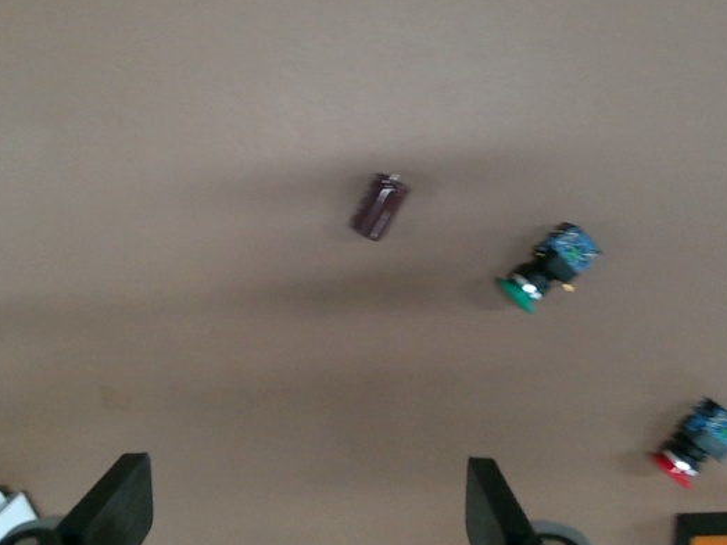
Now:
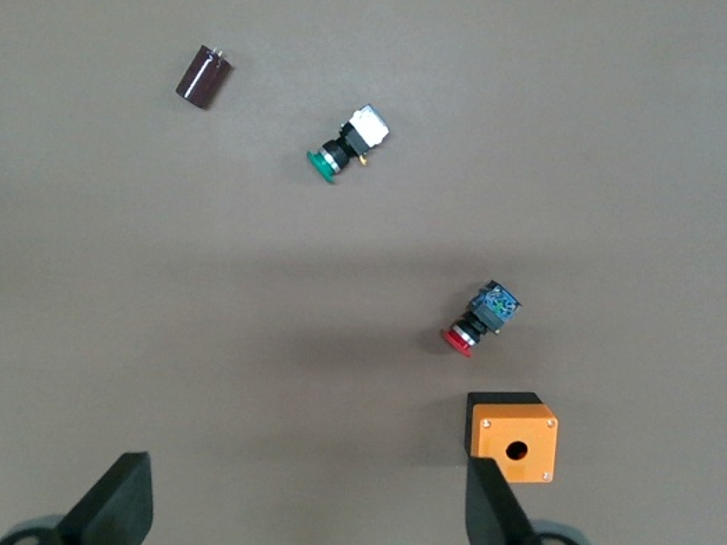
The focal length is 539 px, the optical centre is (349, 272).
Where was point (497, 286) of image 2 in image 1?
[718, 409]
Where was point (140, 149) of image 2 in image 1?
[305, 284]
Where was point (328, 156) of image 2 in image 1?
[528, 285]
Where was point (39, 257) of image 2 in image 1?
[200, 401]
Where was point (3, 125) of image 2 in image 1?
[154, 270]
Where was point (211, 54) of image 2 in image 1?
[388, 183]
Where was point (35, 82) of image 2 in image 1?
[186, 222]
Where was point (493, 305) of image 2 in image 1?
[717, 432]
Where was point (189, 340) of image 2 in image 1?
[364, 475]
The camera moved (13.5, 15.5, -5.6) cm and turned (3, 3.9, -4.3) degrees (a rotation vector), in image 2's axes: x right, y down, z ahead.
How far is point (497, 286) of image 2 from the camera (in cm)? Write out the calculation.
Same point in image 1: (718, 409)
Lens distortion: small
With the camera's turn undone = (718, 409) rotated by (-3, -3.9, 4.3) degrees = (660, 458)
Disparity in y = 458 - 286 = 172 px
Pixels from centre = 458 - 272 = 186 px
Depth = (focal length * move down - pixels from centre * move ahead) / disparity = (539 * 15.5 - 186 * (-5.6)) / 172 = (8354.5 - (-1041.6)) / 172 = 9396.1 / 172 = 54.6 cm
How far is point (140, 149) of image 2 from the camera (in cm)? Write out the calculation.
Same point in image 1: (305, 284)
Lens distortion: small
With the camera's turn undone = (305, 284) rotated by (-3, -3.9, 4.3) degrees = (266, 308)
Disparity in y = 308 - 149 = 159 px
Pixels from centre = 308 - 272 = 36 px
Depth = (focal length * move down - pixels from centre * move ahead) / disparity = (539 * 15.5 - 36 * (-5.6)) / 159 = (8354.5 - (-201.6)) / 159 = 8556.1 / 159 = 53.8 cm
